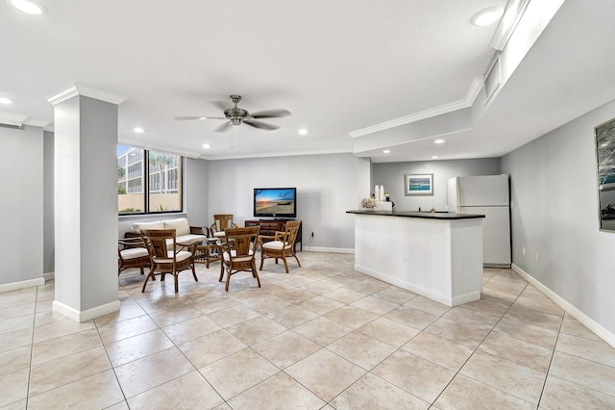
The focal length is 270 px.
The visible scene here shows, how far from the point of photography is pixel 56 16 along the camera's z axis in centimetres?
191

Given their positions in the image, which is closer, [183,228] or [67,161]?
[67,161]

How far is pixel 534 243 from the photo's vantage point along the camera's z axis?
416 cm

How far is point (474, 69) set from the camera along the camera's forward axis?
2713 millimetres

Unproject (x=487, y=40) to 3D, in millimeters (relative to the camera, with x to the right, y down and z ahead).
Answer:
(1474, -1340, 2199)

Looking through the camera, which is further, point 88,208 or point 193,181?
point 193,181

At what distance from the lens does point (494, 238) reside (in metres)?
5.20

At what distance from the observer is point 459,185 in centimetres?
542

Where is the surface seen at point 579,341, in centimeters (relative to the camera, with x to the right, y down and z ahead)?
(253, 126, 249)

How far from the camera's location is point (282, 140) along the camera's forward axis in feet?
19.2

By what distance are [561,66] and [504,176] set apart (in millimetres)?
3796

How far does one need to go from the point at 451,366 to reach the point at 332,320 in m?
1.20

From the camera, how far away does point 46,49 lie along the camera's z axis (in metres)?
2.32

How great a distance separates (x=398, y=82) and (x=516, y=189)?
3.47 m

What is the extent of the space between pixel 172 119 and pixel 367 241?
12.7ft

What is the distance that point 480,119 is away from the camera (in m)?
3.21

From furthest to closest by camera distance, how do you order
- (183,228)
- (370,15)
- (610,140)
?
(183,228) > (610,140) > (370,15)

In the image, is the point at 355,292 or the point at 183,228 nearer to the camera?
the point at 355,292

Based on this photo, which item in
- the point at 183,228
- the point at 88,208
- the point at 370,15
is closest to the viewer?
the point at 370,15

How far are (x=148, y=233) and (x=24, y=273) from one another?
2294 millimetres

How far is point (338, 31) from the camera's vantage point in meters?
2.08

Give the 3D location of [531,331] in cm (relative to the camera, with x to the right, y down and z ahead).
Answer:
(224, 126, 269)

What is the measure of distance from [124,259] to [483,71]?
18.1 ft
